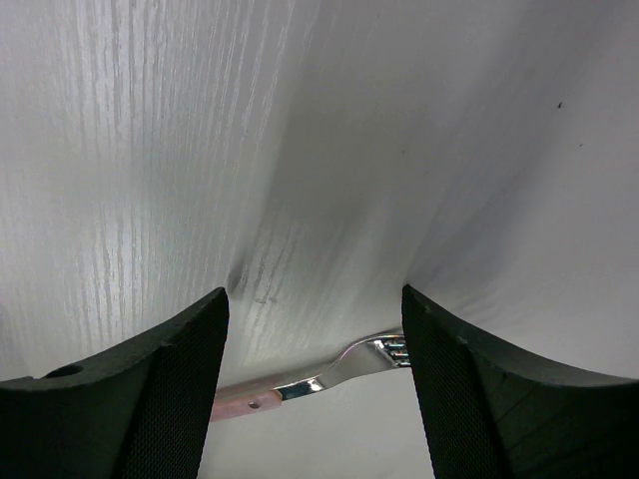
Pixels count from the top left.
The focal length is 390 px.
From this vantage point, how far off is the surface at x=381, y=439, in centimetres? Roughly 21.6 cm
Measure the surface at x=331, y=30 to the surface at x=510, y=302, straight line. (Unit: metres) Roughly 0.116 m
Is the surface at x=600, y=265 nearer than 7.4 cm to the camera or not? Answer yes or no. No
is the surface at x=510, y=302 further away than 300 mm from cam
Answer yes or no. No
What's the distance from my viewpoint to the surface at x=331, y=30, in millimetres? Roughly 96 mm
